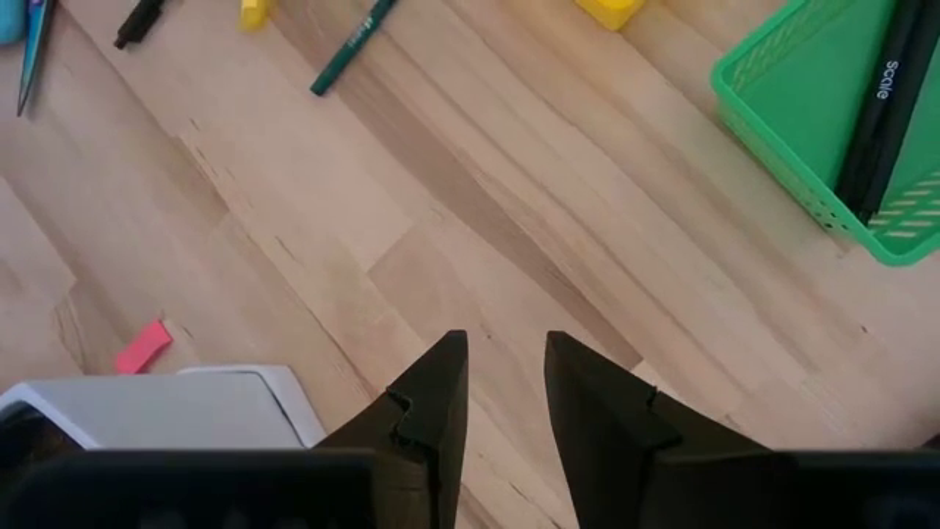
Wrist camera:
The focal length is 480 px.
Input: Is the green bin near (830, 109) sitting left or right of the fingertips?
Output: right
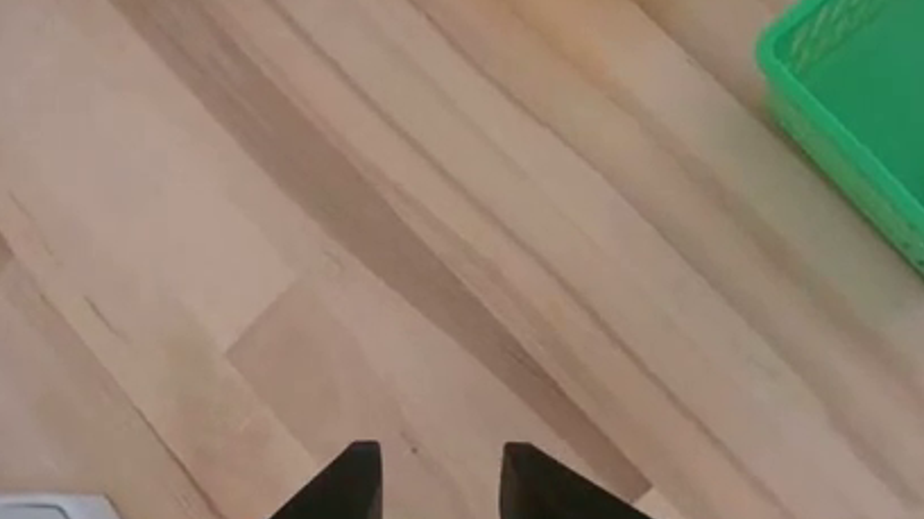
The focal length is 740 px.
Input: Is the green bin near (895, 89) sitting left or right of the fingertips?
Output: right
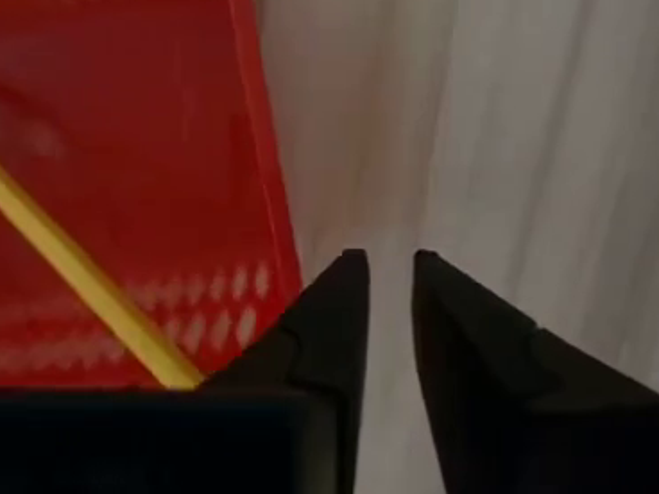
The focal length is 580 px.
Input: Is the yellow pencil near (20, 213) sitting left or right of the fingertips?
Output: left
